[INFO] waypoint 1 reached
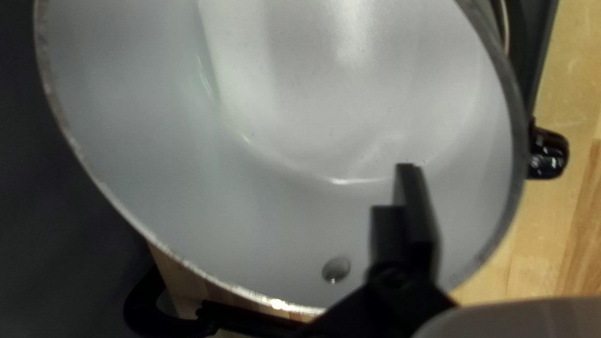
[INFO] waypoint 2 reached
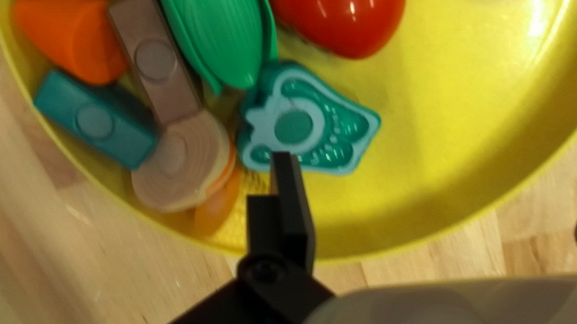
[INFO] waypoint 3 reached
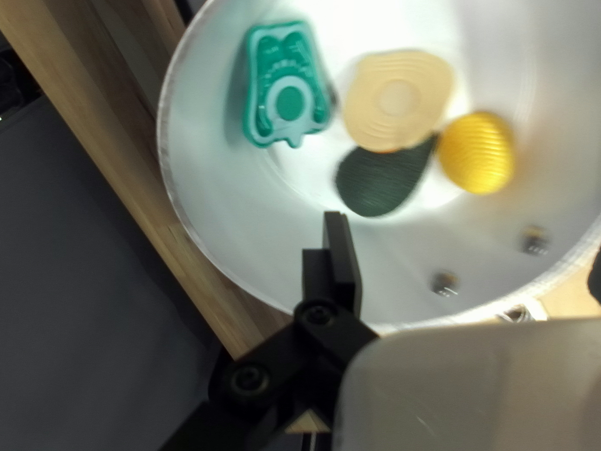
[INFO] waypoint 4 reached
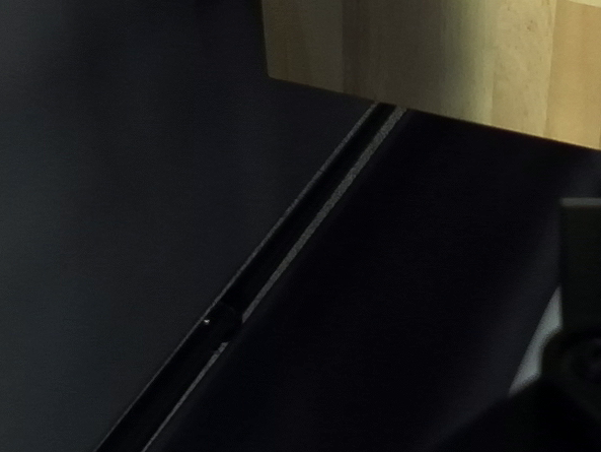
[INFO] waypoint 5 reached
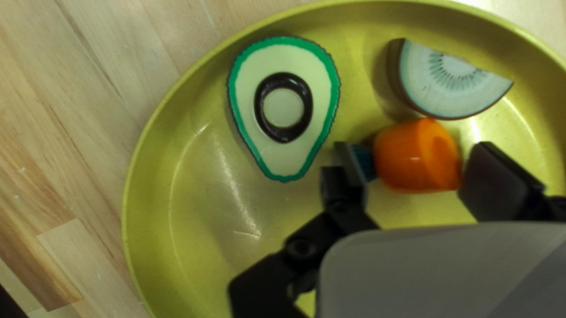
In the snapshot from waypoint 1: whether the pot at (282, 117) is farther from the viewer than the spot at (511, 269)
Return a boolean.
False

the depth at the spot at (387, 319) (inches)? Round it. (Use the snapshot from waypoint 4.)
37 inches.

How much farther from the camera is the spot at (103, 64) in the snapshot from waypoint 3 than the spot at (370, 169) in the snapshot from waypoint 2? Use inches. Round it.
3 inches.

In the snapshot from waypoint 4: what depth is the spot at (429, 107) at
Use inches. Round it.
27 inches.

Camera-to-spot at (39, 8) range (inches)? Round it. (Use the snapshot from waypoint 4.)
25 inches.

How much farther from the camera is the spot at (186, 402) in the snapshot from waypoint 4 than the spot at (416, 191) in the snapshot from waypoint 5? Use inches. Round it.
29 inches.

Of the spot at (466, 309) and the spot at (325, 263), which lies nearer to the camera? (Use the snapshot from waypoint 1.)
The spot at (466, 309).

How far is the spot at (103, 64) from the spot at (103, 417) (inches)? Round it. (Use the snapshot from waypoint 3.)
14 inches.

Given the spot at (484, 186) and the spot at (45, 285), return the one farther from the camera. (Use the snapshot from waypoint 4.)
The spot at (484, 186).

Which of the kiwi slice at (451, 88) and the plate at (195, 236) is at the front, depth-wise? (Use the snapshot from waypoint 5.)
The kiwi slice.

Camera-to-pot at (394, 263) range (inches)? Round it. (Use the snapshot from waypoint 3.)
10 inches.

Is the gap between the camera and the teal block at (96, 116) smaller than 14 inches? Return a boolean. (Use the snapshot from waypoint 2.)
True

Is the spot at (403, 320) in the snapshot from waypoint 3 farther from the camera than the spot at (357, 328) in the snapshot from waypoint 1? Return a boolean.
True

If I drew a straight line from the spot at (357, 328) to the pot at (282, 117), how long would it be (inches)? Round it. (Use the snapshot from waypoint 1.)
7 inches.

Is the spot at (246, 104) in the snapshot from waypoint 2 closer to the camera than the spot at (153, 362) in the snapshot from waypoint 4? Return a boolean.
True

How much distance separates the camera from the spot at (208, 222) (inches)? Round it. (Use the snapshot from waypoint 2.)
9 inches.

